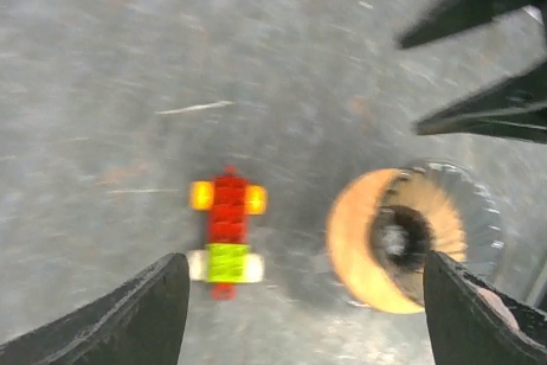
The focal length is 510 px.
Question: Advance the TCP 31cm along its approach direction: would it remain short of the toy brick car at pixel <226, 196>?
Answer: No

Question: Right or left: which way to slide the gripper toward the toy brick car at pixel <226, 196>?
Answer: left

